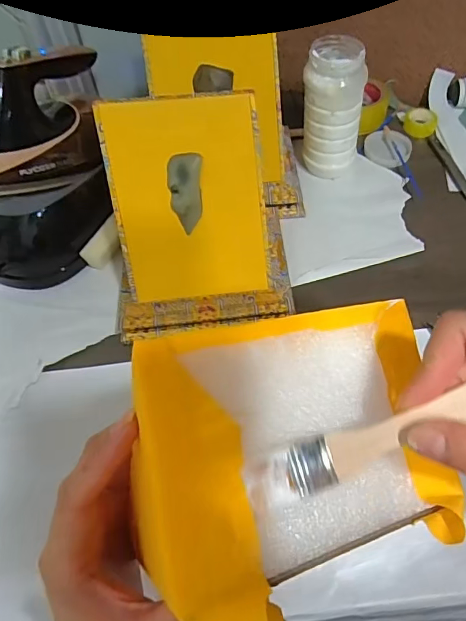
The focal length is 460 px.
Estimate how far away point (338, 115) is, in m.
0.586
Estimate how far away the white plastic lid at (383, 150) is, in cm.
70.9
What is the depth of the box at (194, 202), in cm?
47.5
